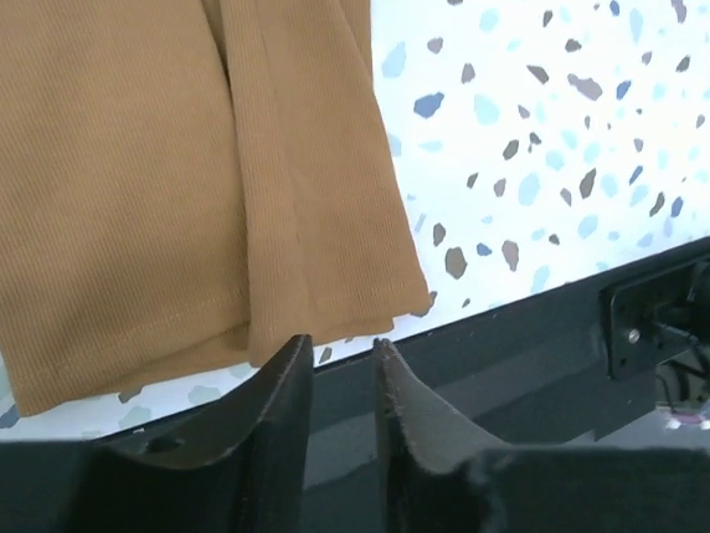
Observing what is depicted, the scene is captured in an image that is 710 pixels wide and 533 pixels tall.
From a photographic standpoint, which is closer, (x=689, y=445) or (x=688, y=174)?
(x=688, y=174)

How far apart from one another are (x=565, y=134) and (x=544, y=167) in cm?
2.5

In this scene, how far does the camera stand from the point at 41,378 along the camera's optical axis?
19.6 centimetres

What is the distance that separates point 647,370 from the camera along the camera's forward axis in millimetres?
351

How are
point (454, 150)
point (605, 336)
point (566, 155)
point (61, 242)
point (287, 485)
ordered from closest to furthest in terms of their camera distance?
point (287, 485) → point (61, 242) → point (454, 150) → point (566, 155) → point (605, 336)

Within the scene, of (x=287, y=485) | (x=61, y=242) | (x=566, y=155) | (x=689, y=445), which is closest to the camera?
(x=287, y=485)

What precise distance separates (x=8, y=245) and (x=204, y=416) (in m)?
0.150

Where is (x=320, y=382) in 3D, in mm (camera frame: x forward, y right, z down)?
(255, -18, 61)

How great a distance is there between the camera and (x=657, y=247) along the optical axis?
0.347 metres

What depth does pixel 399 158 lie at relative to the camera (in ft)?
0.835

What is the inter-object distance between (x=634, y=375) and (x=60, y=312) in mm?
361

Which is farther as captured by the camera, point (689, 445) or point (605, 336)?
point (689, 445)

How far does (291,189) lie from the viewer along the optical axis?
0.225m

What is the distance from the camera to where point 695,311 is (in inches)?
13.38

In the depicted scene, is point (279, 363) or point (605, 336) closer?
point (279, 363)

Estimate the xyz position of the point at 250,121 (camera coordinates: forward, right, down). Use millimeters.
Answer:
(210, -45, -63)

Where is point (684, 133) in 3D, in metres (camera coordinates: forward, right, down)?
(0.339, 0.238, -0.096)

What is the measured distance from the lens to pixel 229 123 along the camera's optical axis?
0.210 m

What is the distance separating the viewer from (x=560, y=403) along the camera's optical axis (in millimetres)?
325

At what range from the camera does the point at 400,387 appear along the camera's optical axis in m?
0.103

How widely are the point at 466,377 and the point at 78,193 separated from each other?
22.4cm

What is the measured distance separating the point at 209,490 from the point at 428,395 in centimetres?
5.5

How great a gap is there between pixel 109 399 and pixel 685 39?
414mm
